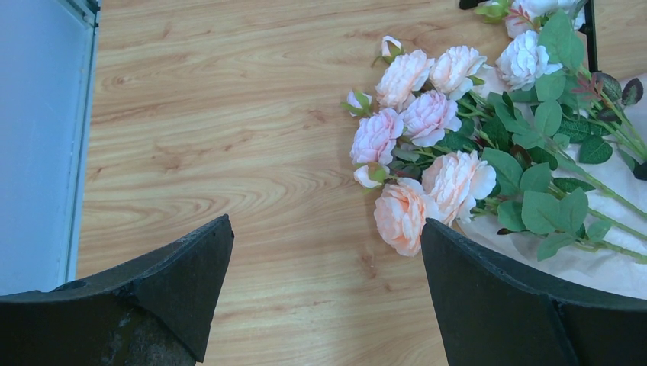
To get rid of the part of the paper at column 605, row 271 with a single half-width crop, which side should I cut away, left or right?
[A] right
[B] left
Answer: [A]
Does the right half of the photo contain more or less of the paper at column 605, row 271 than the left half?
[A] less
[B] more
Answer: [B]
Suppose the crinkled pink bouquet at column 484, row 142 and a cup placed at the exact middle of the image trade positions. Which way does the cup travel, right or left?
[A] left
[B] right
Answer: [B]
